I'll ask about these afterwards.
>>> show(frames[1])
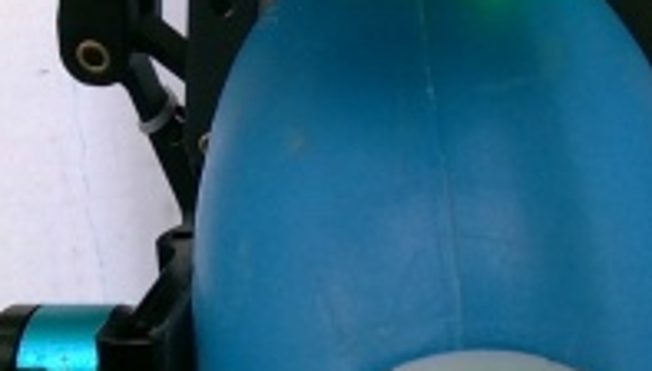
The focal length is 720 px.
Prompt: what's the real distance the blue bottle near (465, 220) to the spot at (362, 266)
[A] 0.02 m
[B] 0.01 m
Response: [B] 0.01 m

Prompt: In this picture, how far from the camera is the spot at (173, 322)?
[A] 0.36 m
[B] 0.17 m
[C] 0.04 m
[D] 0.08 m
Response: [D] 0.08 m

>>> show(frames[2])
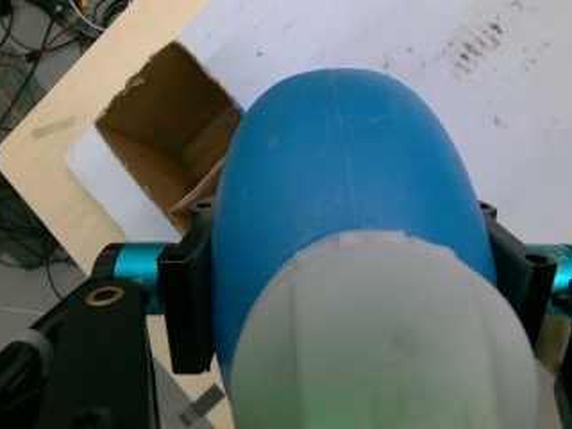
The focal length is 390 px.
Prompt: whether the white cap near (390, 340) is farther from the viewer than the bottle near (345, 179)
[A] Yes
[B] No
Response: [B] No

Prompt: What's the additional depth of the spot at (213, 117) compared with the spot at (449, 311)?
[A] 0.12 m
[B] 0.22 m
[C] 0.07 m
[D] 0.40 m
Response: [D] 0.40 m

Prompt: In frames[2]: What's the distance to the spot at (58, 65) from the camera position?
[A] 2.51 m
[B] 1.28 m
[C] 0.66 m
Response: [B] 1.28 m

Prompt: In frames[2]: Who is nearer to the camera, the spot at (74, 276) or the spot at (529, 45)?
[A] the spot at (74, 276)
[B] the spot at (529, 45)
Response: [B] the spot at (529, 45)

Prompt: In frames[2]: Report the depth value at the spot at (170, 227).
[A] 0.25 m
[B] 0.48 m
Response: [B] 0.48 m

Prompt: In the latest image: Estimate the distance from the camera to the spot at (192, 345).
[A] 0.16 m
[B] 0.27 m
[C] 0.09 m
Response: [C] 0.09 m

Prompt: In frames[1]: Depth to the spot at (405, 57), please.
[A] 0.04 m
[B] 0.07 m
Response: [B] 0.07 m

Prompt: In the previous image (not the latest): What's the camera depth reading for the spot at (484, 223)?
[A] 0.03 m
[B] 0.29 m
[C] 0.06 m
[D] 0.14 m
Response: [C] 0.06 m

